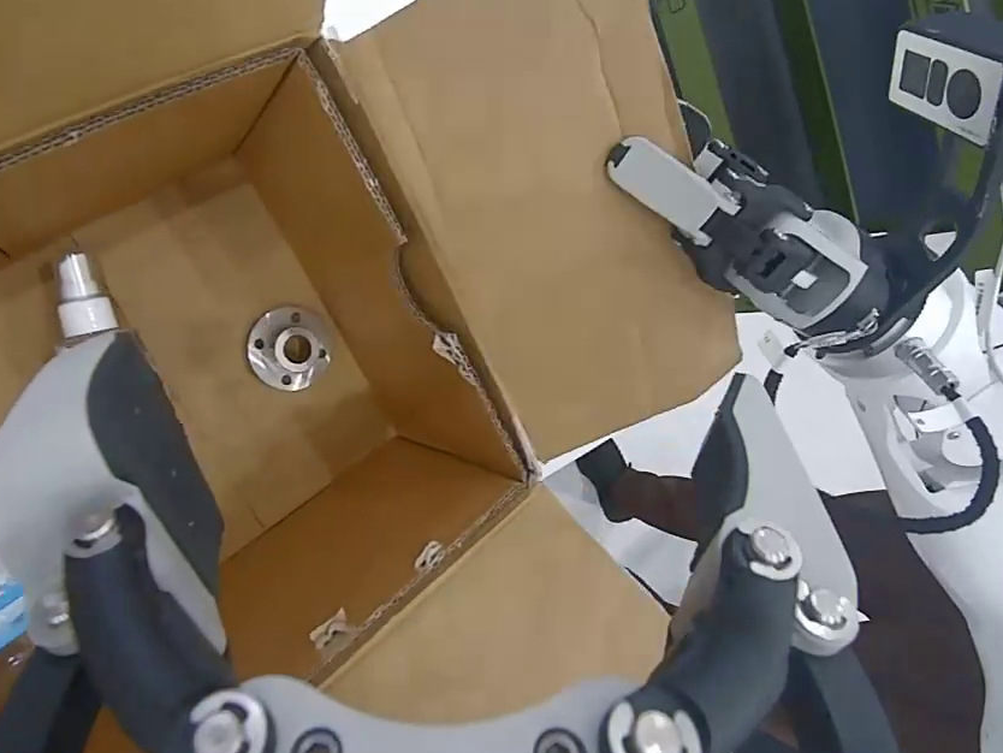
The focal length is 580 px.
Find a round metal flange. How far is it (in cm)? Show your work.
Position in the image: (291, 339)
Edges: (258, 378), (319, 317)
Size in the image = √((319 - 258)² + (378 - 317)²) = 86 px
Real size ≈ 5.4 cm
Distance = focal length · real size / size in the image = 580 · 5.4 / 86 = 36.4 cm
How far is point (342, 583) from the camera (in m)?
0.287
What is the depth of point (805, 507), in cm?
9.2
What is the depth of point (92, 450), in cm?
8.5
